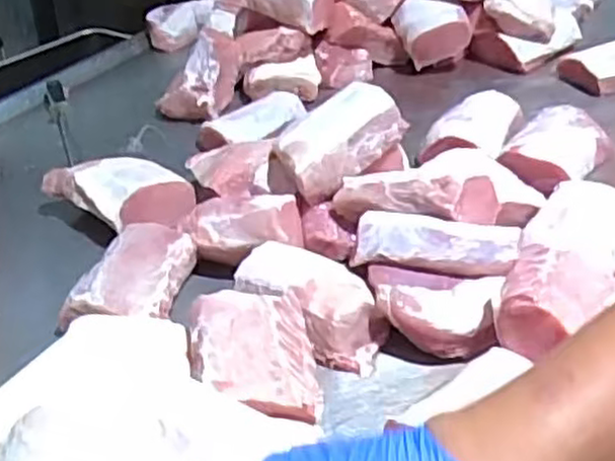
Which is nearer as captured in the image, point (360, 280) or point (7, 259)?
point (360, 280)

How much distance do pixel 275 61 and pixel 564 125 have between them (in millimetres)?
514

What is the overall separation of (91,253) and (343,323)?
421 mm

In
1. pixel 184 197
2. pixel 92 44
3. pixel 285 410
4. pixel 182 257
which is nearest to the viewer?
pixel 285 410

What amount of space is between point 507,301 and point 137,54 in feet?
3.855

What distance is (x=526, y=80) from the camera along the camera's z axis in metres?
1.342

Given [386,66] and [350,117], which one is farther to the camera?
[386,66]

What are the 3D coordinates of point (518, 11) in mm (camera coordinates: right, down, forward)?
(380, -395, 1343)

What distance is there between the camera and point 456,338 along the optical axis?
75.3 centimetres

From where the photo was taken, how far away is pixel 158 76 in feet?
4.955

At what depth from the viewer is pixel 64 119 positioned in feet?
4.352

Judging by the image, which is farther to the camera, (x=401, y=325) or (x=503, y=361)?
(x=401, y=325)

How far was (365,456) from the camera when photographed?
0.317 meters

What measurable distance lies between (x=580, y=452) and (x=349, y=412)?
43.9 centimetres

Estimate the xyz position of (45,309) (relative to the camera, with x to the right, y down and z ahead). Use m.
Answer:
(-0.338, 0.102, 0.950)

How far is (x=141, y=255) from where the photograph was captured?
2.859 feet

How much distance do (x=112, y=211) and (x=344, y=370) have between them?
1.293 ft

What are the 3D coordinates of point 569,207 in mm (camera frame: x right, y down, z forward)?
(313, -28, 905)

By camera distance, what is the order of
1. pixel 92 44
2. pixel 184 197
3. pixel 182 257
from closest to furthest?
1. pixel 182 257
2. pixel 184 197
3. pixel 92 44

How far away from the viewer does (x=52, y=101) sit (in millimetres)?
1366

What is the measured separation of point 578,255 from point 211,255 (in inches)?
16.54

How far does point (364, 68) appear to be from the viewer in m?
1.393

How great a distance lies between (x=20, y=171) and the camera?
1217mm
